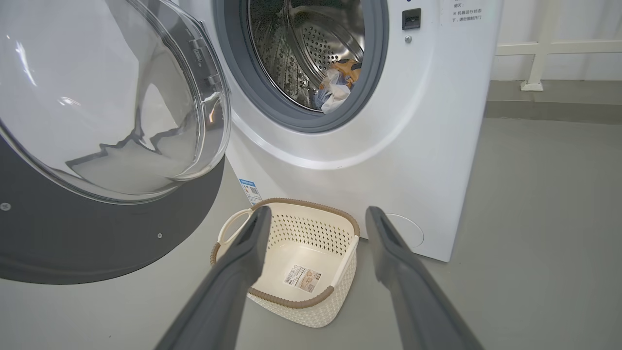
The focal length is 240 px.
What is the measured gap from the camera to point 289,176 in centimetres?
57.4

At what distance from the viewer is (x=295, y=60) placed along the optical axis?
2.324 feet

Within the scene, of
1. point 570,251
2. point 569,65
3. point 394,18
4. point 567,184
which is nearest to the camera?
point 394,18

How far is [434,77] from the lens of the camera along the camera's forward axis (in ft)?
0.972

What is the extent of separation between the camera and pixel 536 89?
0.839 m

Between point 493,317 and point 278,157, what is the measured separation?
50.5 cm

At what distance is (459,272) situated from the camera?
472 millimetres

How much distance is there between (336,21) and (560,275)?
0.760 meters

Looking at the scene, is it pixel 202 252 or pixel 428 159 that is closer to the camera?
pixel 428 159

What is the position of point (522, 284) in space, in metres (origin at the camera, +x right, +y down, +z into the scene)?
(0.397, 0.210, 0.429)

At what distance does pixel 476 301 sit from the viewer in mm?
424

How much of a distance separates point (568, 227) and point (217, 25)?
837 mm

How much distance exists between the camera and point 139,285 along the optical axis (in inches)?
24.83

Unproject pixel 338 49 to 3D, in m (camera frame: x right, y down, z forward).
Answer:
(0.083, -0.349, 0.680)

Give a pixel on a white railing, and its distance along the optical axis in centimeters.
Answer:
(539,49), 76.9 centimeters

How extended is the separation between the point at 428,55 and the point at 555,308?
475 millimetres

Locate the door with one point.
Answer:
(97, 234)

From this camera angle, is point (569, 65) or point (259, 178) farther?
point (569, 65)

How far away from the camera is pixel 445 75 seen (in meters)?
0.288
